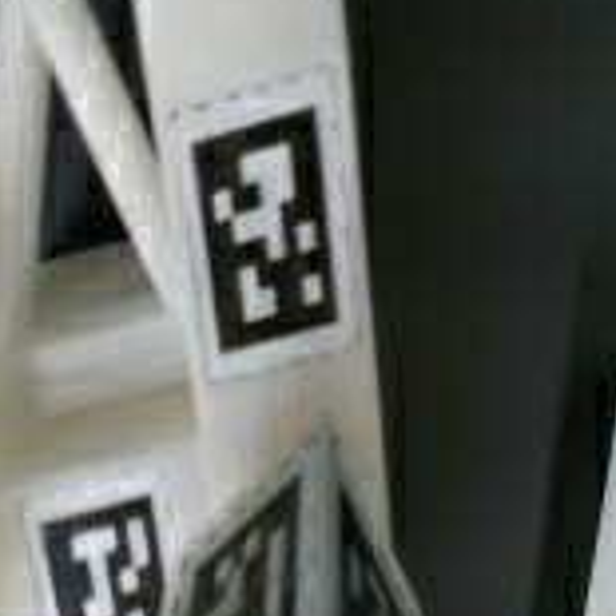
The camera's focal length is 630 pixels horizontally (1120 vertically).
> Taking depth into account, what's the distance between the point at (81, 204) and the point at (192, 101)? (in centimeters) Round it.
About 12 centimeters.
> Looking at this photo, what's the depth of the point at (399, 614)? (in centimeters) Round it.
About 9 centimeters.
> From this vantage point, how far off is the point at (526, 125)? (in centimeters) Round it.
About 20 centimeters.
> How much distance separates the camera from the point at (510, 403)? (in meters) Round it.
About 0.21 meters.
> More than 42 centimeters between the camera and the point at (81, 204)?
No.
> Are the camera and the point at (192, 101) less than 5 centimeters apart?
No.
